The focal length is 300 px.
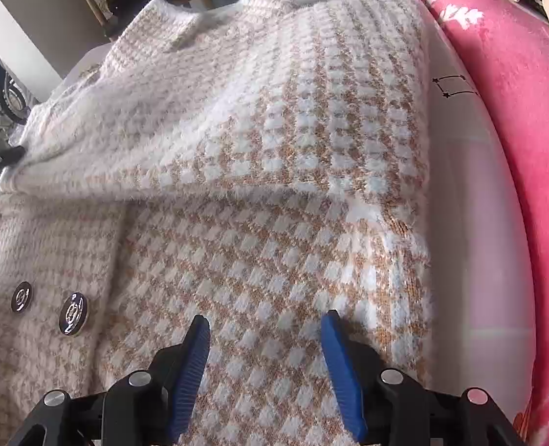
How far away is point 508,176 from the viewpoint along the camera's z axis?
0.398 feet

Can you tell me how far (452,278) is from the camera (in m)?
0.10

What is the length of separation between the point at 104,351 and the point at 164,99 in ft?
0.54

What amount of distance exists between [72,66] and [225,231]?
1.64 m

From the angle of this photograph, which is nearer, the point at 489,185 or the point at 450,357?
the point at 450,357

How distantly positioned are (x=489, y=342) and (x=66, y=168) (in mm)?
265

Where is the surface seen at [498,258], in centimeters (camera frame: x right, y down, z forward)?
(9.6, 1.3, 10.2)

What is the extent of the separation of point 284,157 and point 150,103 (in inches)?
5.01

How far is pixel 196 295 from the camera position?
133mm

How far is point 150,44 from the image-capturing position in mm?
260

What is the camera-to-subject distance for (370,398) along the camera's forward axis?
0.07m

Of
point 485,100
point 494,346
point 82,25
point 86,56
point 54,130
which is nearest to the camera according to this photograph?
point 494,346

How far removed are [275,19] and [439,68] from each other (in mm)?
131

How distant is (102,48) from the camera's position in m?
0.43

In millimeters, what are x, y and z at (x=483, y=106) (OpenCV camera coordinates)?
(132, -77, 147)

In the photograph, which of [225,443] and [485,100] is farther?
[485,100]

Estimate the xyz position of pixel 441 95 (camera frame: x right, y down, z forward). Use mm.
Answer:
(101, -79, 150)

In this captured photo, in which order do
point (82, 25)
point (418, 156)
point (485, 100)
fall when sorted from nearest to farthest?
point (418, 156) → point (485, 100) → point (82, 25)

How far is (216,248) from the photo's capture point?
0.470ft

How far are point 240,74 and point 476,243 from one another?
159mm

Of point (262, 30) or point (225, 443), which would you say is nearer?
point (225, 443)

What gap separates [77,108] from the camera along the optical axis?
215mm

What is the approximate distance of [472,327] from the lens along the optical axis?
9.2 centimetres
